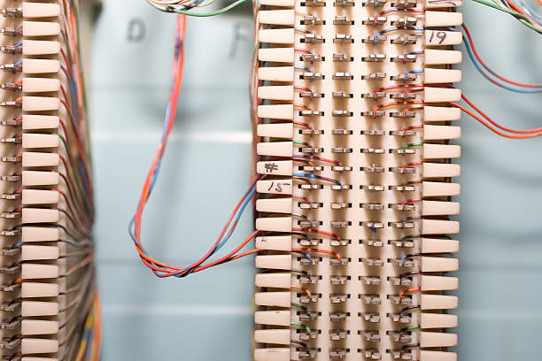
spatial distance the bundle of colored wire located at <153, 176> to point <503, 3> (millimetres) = 106
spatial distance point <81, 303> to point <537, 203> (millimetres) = 136
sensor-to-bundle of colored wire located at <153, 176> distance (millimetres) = 168
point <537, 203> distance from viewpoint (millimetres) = 175
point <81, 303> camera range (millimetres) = 168
